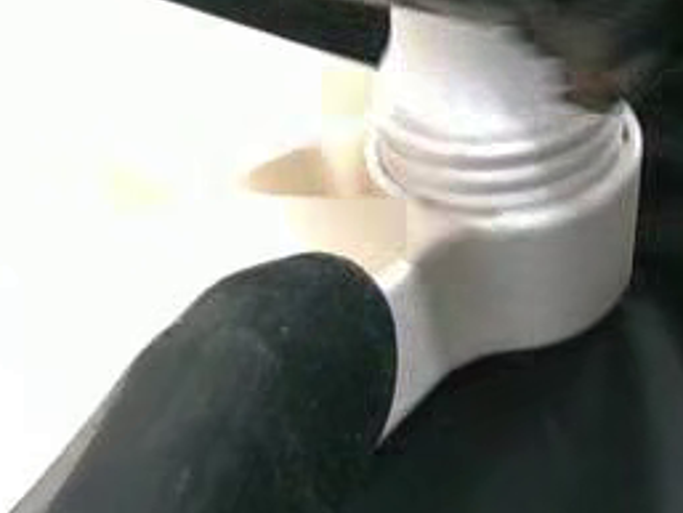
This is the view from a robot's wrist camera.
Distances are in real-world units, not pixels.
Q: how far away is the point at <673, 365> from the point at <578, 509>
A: I'd say 3.5 centimetres.
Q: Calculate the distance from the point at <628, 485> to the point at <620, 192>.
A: They're about 4.9 centimetres apart.
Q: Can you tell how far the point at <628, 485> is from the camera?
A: Its depth is about 17.0 centimetres.
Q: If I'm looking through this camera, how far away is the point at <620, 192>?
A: Its depth is about 17.8 centimetres.
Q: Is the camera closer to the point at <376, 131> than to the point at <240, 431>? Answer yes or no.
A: No
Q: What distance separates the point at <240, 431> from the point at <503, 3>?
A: approx 6.8 centimetres
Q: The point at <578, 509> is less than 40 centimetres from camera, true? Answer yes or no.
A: Yes
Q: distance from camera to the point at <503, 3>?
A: 12.0 centimetres.
